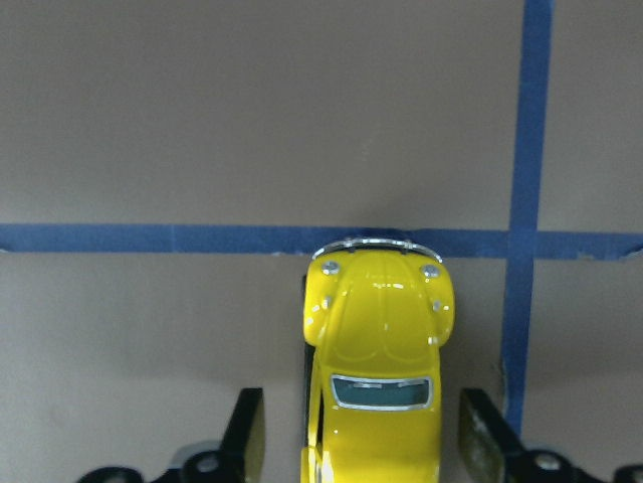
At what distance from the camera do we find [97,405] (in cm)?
17.0

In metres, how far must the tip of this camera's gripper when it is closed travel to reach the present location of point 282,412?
0.031

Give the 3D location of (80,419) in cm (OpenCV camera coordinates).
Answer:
(-8.9, 6.5, 17.1)

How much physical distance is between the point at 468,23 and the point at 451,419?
0.140 meters

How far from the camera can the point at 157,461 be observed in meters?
0.174

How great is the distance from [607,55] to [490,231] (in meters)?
0.071

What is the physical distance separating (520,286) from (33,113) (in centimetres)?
17.9

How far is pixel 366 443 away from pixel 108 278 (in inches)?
4.08

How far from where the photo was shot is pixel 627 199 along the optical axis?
0.165 m

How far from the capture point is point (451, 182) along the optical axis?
0.163 meters

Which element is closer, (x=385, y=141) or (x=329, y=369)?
(x=329, y=369)

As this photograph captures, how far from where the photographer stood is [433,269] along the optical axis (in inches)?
5.78

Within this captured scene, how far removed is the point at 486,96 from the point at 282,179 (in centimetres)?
7.5

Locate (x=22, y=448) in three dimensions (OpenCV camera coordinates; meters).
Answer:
(-0.112, 0.076, 0.172)

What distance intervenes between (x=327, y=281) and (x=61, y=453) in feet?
0.399

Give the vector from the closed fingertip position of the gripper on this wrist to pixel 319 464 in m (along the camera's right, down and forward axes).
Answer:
(-0.014, 0.008, -0.022)

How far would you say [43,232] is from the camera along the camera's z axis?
0.162m

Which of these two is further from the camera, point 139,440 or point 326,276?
point 139,440

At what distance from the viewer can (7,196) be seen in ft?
0.524

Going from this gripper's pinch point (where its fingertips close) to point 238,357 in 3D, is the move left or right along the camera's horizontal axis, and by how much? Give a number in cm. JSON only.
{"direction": "left", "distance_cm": 4.4}

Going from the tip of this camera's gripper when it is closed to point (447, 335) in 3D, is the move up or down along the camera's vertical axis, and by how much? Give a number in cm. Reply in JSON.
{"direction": "up", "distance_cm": 2.8}

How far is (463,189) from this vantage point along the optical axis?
0.163 metres

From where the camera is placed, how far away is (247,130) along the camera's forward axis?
0.521 ft

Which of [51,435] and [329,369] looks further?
[51,435]

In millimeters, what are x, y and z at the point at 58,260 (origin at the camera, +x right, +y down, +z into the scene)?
(-93, 6, 163)
